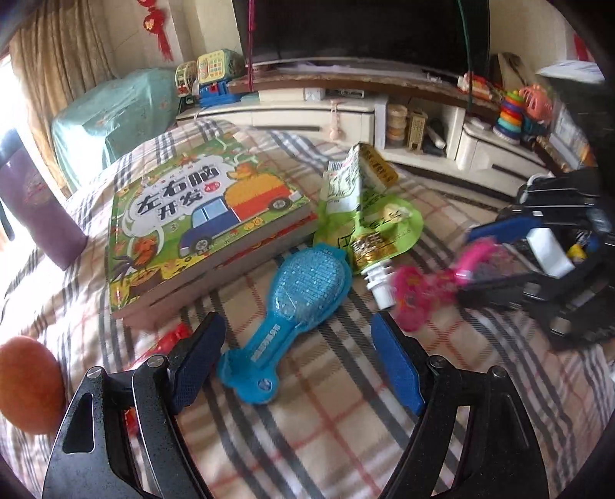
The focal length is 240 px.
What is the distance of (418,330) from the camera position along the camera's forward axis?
0.118 m

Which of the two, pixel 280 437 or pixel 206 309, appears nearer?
pixel 280 437

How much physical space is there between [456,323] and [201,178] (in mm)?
231

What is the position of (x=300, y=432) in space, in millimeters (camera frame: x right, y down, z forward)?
(2, 91, 94)

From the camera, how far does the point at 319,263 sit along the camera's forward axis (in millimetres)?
142

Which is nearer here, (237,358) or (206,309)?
(237,358)

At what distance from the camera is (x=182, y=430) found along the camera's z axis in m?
0.095

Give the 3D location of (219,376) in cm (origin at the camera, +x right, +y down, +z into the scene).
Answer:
(-4.1, 6.6, 11.0)

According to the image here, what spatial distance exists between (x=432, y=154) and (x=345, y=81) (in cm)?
52.2

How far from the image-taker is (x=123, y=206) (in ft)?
0.626

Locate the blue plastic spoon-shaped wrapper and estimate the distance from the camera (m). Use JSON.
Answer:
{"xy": [292, 307], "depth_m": 0.128}

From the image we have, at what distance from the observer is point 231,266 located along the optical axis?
0.494 ft

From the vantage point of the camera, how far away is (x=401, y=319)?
0.113 m

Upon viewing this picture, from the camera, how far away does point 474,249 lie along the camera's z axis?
4.58 inches

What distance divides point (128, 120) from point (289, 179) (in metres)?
1.410

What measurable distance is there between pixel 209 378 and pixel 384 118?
41.61 inches

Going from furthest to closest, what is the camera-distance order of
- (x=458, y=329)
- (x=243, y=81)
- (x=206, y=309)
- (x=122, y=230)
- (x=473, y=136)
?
1. (x=243, y=81)
2. (x=473, y=136)
3. (x=122, y=230)
4. (x=206, y=309)
5. (x=458, y=329)

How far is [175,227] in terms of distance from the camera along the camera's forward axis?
16.2cm
